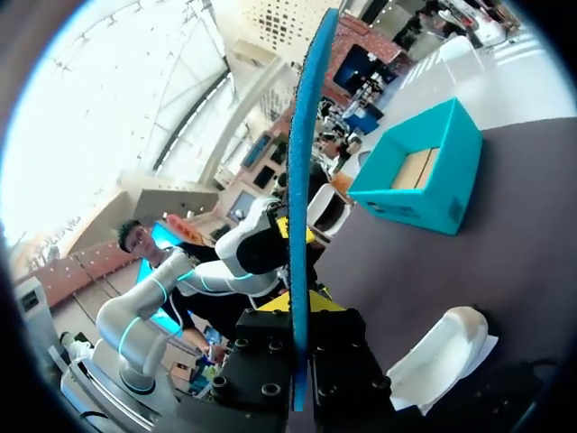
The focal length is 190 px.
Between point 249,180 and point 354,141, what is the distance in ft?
13.14

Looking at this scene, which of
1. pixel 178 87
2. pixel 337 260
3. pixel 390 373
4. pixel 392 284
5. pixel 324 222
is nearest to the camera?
pixel 390 373

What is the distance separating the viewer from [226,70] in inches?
215.93

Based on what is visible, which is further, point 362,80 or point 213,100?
point 213,100

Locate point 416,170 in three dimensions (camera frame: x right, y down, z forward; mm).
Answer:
(379, -169, 534)

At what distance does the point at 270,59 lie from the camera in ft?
16.41

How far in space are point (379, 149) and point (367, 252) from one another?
0.37 m

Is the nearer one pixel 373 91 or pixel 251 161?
pixel 373 91

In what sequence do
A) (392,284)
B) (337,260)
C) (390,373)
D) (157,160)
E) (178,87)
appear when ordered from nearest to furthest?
(390,373)
(392,284)
(337,260)
(178,87)
(157,160)

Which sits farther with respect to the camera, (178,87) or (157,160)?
(157,160)

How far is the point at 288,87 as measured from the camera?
18.246ft

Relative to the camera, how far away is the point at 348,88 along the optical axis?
5033mm

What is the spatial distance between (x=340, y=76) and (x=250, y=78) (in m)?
3.37

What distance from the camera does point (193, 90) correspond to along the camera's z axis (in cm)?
495.1

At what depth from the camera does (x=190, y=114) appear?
5551 millimetres

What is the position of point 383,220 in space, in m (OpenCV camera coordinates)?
(0.268, -0.004, 0.584)

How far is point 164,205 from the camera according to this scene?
17.714 ft

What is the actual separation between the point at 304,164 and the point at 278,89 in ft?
24.62

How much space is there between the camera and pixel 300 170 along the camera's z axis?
0.06m

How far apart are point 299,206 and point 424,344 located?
0.25m

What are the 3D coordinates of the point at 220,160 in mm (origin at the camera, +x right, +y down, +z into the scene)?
(-3222, -2433, 6737)

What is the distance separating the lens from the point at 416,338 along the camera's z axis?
247mm

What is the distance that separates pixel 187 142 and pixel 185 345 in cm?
717.6
